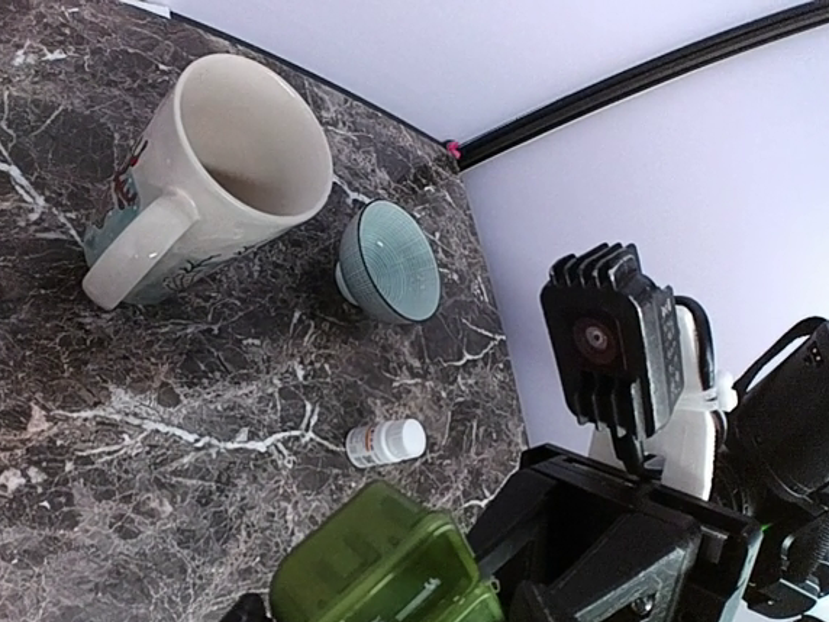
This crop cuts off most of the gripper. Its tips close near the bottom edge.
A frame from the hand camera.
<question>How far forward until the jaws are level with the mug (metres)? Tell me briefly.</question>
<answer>Close to 0.216m.</answer>
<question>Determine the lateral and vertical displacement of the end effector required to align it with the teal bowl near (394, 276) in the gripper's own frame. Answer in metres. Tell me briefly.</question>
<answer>The gripper should go 0.005m to the right and 0.038m down.</answer>
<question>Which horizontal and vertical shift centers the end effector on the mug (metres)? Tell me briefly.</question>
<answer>It needs 0.092m to the left and 0.076m up.</answer>
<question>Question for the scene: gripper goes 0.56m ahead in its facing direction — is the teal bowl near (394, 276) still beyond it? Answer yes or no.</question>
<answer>No.</answer>
